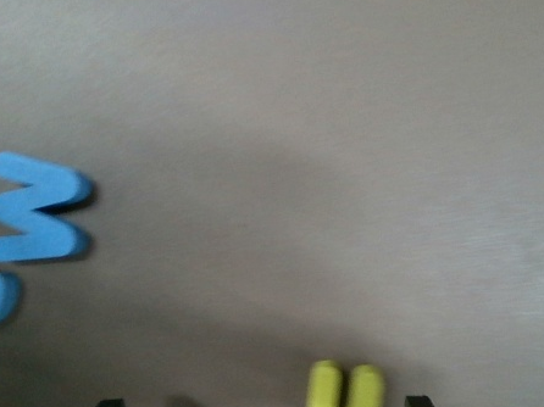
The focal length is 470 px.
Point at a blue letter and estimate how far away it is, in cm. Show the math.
Location: (49, 237)
Edge pixels: (37, 258), (42, 161)
Apparent span = √((42 - 37)² + (258 - 161)²) = 97 px
Real span ≈ 3.4 cm
Depth = focal length · real span / apparent span = 470 · 3.4 / 97 = 16.5 cm
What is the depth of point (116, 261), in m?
0.171
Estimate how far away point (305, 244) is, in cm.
16.6
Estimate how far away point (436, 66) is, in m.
0.161
